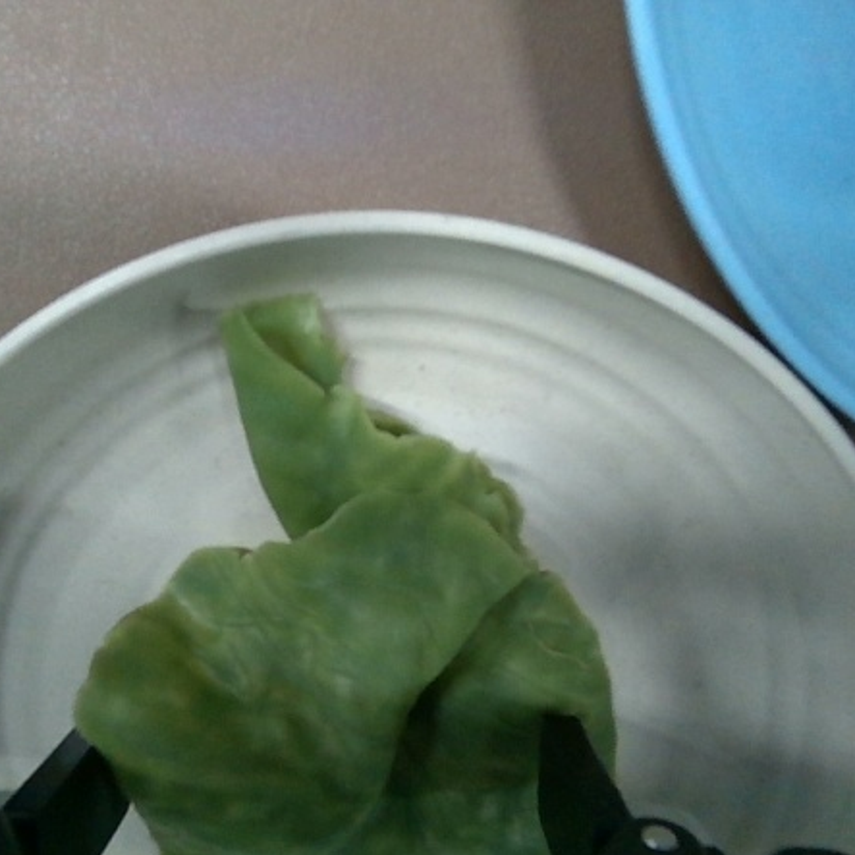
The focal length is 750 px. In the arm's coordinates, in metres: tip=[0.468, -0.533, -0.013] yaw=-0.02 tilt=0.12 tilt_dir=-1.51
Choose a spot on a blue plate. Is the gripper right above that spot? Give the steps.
Blue plate: pixel (825, 126)
Spot straight below the gripper: (335, 754)
Offset right in the picture ≈ 0.086 m
Offset up in the picture ≈ 0.124 m
Picture right, in the arm's axes = (cos(yaw), sin(yaw)) = (cos(-0.02), sin(-0.02)) = (1.000, -0.020)
Picture up, in the arm's axes = (-sin(yaw), cos(yaw)) = (0.020, 1.000)
Move = offset right * picture right + offset up * picture up = 0.086 * (1.000, -0.020) + 0.124 * (0.020, 1.000) = (0.088, 0.122) m
New position = tip + move = (0.468, -0.533) + (0.088, 0.122) = (0.556, -0.411) m
Distance to move = sqrt(0.088^2 + 0.122^2) = 0.150 m
Lined up (within 0.02 m)? 0.150 >= 0.02, so no
